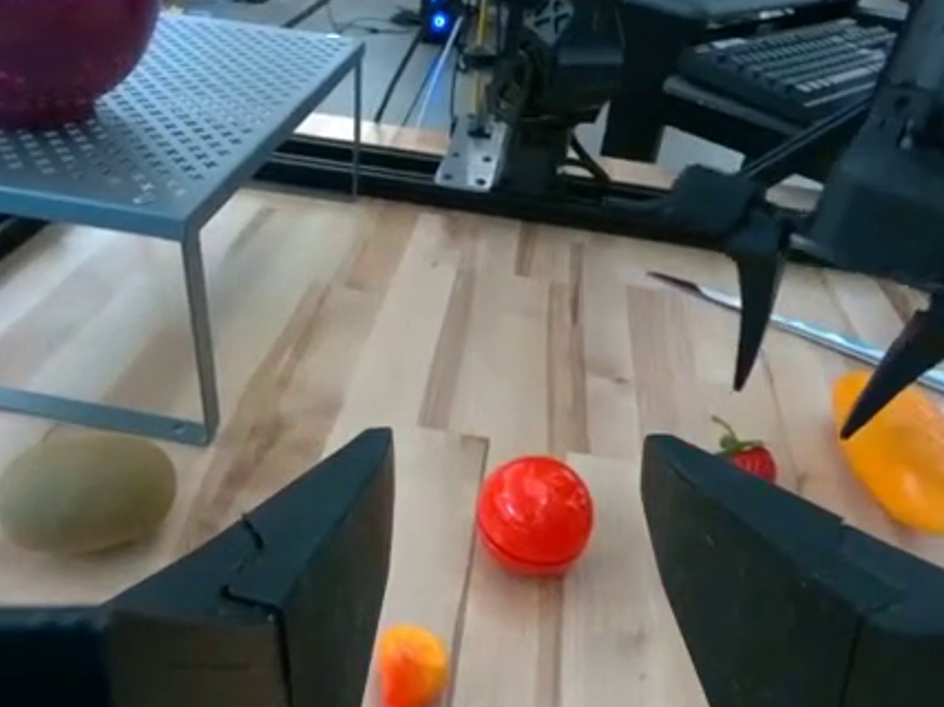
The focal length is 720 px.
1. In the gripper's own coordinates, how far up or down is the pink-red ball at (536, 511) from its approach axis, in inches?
Go 5.0 in down.
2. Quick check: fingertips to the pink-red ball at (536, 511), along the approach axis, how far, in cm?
Roughly 17.7 cm ahead of the tips.
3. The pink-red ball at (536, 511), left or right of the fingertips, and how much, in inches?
Maybe 1.0 in to the right.
